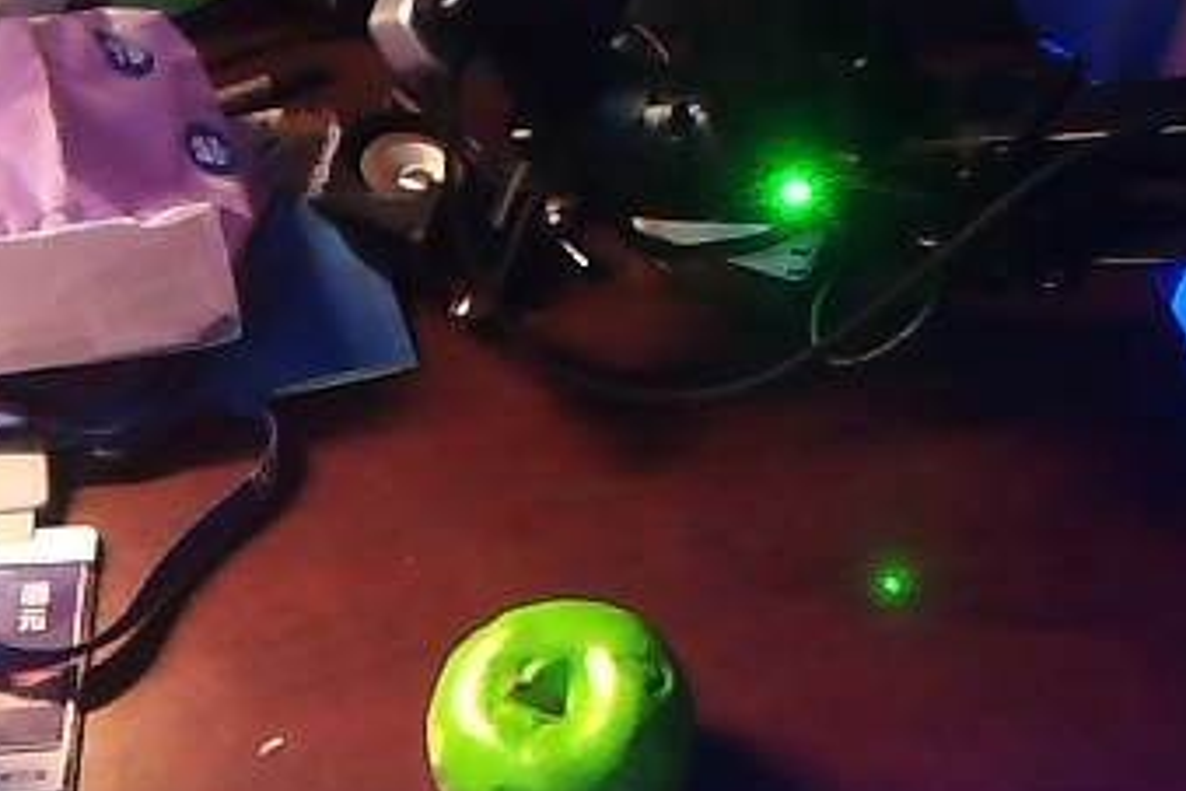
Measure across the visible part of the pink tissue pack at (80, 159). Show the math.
True span ≈ 13.7 cm
Edges: (60, 17), (109, 360)
Apparent span = √((109 - 60)² + (360 - 17)²) = 346 px
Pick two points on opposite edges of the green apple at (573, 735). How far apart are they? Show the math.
True span ≈ 7.8 cm
Edges: (428, 735), (690, 735)
Apparent span = 690 - 428 = 262 px
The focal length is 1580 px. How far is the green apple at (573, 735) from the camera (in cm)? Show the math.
Depth = focal length × true span / apparent span = 1580 × 7.8 / 262 = 47.0 cm
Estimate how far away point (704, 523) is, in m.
0.592
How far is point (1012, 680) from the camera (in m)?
0.561
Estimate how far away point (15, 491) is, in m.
0.571
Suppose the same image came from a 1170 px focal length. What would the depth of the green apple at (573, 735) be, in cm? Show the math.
Depth = focal length × true span / apparent span = 1170 × 7.8 / 262 = 34.8 cm
